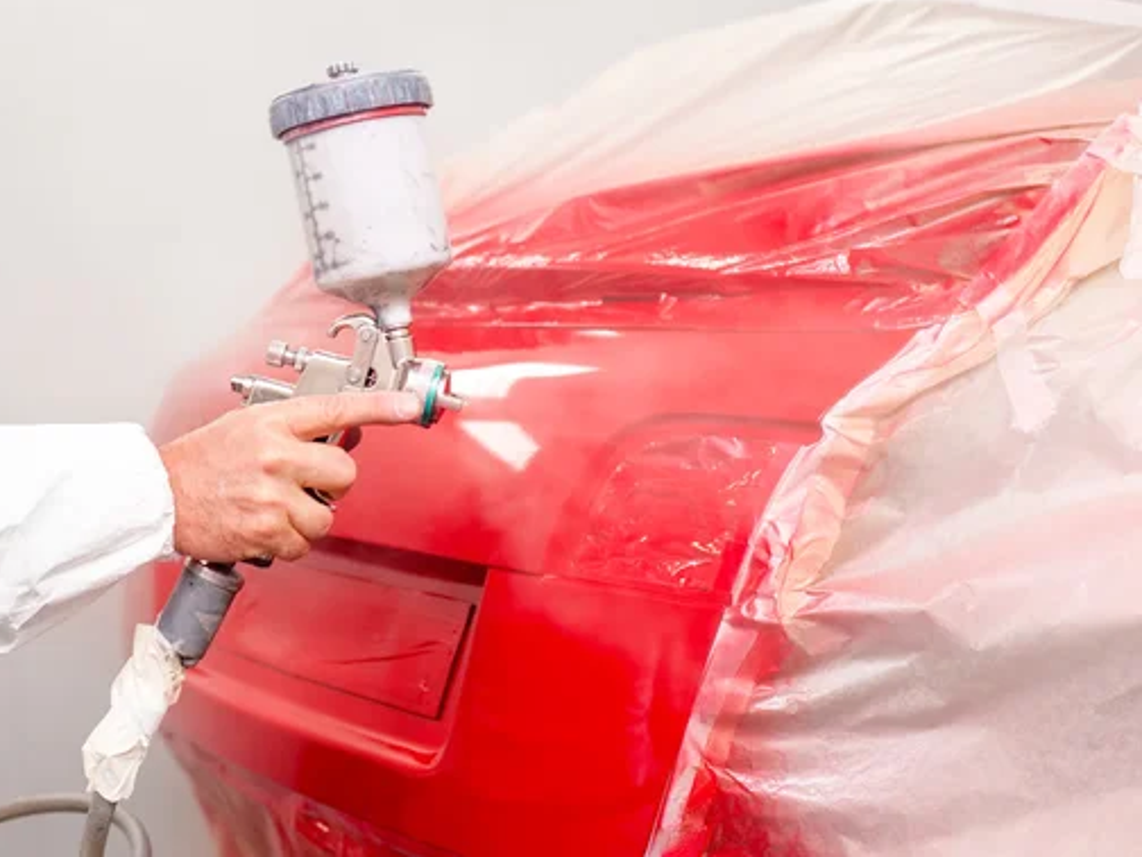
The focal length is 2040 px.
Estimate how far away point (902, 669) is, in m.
1.068
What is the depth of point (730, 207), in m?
1.256
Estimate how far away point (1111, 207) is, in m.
1.110
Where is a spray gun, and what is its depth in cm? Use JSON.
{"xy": [347, 264], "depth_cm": 116.4}
